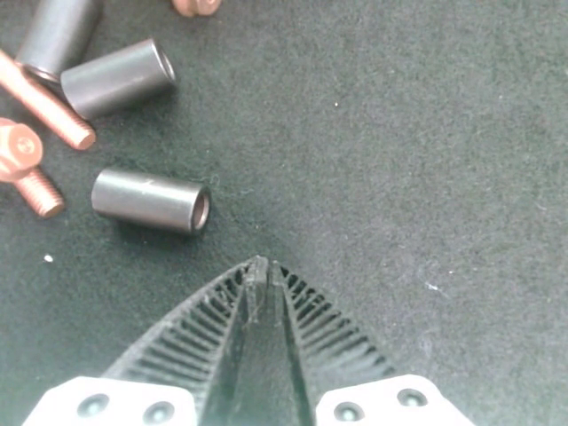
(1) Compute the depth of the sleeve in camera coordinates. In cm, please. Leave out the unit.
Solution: 13.4
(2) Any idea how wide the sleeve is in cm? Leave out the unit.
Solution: 1.8
